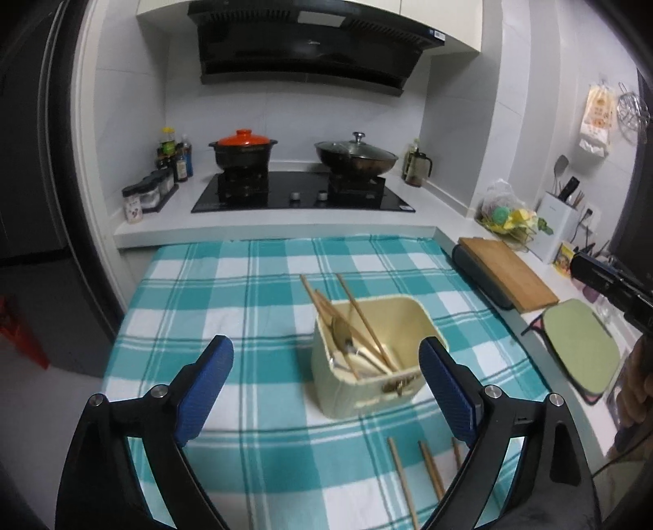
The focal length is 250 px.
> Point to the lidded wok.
column 355, row 157
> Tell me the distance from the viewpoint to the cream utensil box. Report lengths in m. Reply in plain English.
0.268 m from the camera.
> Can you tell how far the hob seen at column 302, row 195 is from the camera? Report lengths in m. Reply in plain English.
0.834 m, roughly.
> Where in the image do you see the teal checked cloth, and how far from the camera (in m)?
column 245, row 293, 0.514 m
